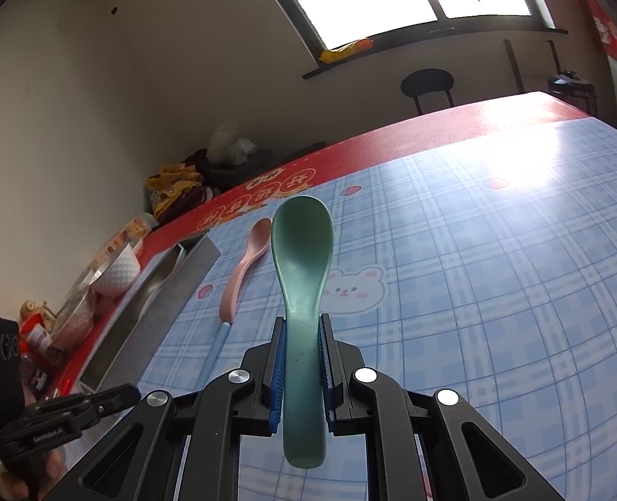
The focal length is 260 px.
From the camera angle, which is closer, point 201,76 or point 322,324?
point 322,324

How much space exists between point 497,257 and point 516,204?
7.2cm

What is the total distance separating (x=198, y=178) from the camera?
1.023 metres

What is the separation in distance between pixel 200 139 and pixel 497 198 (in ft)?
4.747

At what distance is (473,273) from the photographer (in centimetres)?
15.5

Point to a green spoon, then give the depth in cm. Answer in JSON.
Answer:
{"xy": [304, 252], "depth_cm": 14.6}

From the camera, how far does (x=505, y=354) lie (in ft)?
0.345

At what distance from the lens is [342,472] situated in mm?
99

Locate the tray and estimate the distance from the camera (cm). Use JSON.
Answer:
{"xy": [156, 296], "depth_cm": 26.8}

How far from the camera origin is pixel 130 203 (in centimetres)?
93.9

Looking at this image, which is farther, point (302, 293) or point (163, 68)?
point (163, 68)

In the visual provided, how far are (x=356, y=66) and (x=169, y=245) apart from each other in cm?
106.3

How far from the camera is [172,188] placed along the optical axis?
0.949 meters

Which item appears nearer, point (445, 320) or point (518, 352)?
point (518, 352)

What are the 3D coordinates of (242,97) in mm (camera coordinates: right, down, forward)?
(-318, -763, 1128)

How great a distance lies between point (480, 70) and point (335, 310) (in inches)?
53.51

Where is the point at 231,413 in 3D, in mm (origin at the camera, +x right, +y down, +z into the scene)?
(-21, 45, 60)

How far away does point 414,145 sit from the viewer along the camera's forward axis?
1.185 feet

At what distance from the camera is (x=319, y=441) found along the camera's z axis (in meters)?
0.082
